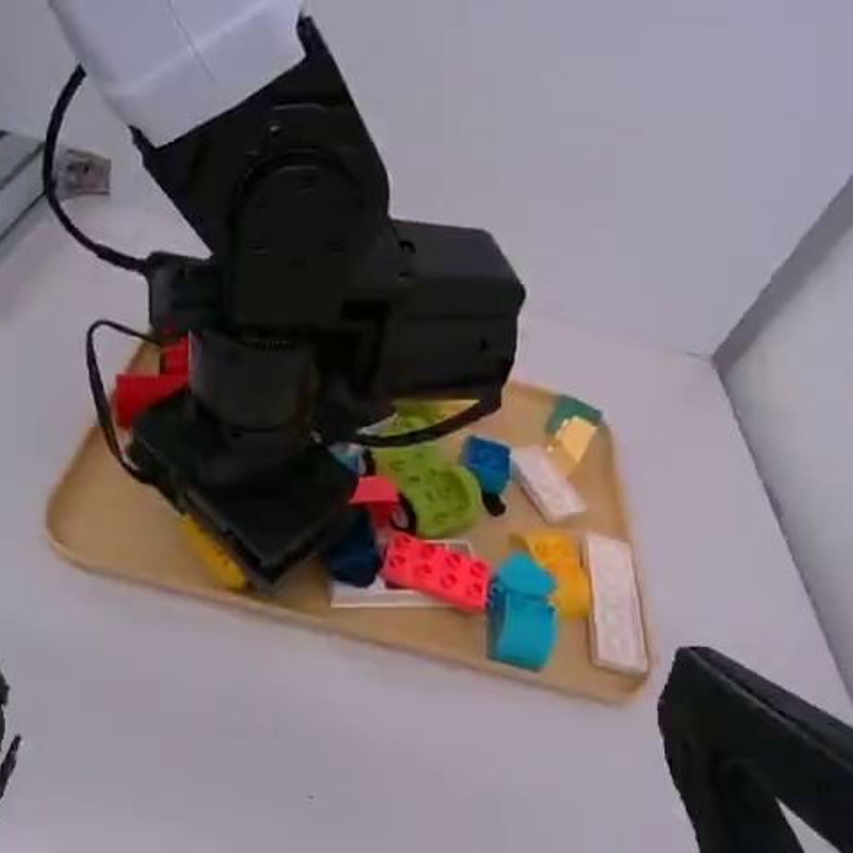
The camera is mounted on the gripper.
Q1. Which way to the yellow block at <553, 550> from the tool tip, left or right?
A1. right

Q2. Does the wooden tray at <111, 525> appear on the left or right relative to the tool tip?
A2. left

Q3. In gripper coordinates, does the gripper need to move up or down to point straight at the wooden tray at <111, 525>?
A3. down

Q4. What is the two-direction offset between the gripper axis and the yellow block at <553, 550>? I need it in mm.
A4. right: 143 mm, then down: 195 mm

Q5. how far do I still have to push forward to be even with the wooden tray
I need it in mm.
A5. 282 mm

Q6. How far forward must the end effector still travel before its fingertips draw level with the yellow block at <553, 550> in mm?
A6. 309 mm

